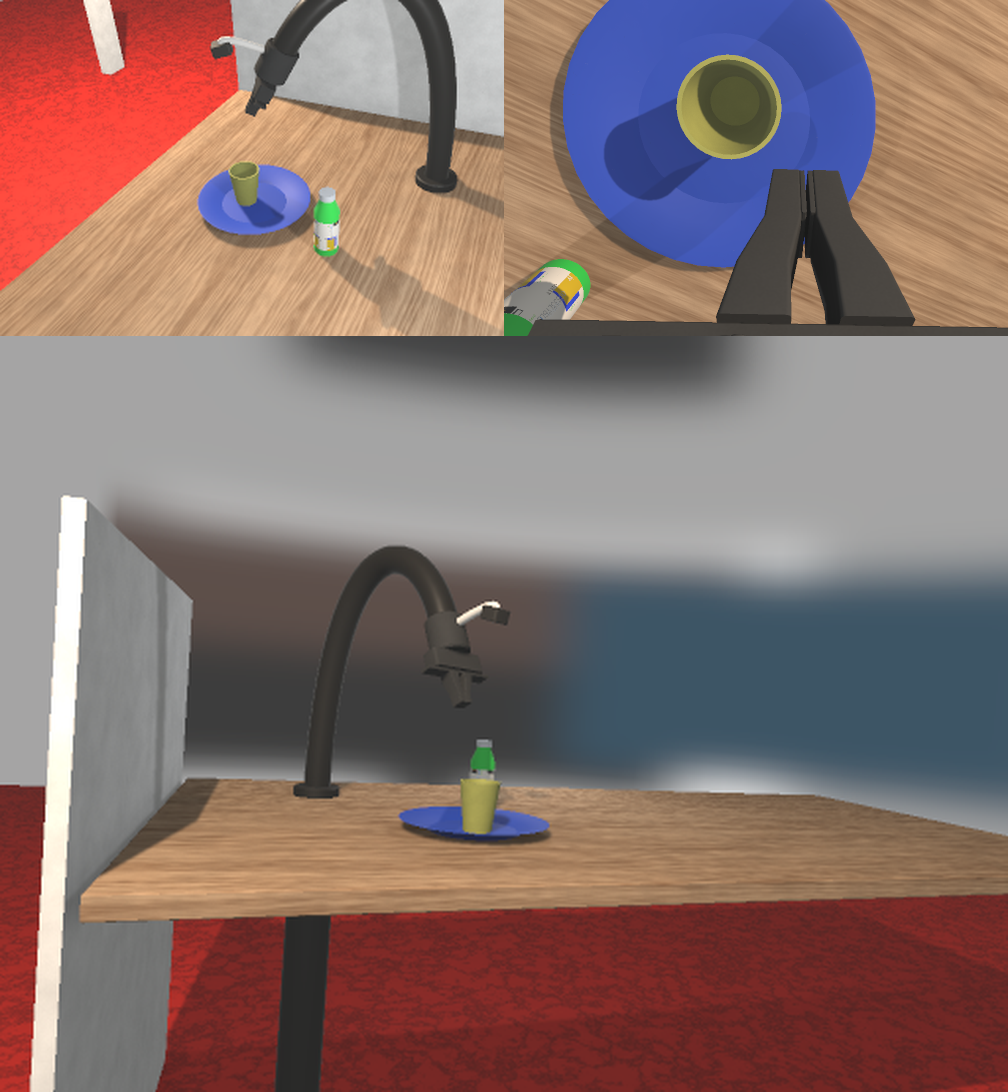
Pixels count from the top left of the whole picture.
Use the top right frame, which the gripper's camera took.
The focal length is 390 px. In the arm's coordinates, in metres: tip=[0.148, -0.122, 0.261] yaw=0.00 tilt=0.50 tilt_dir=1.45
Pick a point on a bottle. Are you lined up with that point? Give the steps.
Bottle: pixel (512, 322)
Going straight down, the gripper lands at: (774, 125)
Gap right in the picture: about -0.177 m
Gap up in the picture: about -0.125 m
Picture right, in the arm's axes = (cos(yaw), sin(yaw)) = (cos(0.00), sin(0.00)) = (1.000, 0.000)
Picture up, in the arm's axes = (-sin(yaw), cos(yaw)) = (0.000, 1.000)
Move = gap right * picture right + gap up * picture up = -0.177 * (1.000, 0.000) + (-0.125) * (0.000, 1.000) = (-0.177, -0.125) m
Target = tip + move = (0.148, -0.122) + (-0.177, -0.125) = (-0.029, -0.247) m
Length of the move = sqrt((-0.177)^2 + (-0.125)^2) = 0.217 m
Lined up (within 0.02 m)? 0.217 >= 0.02, so no
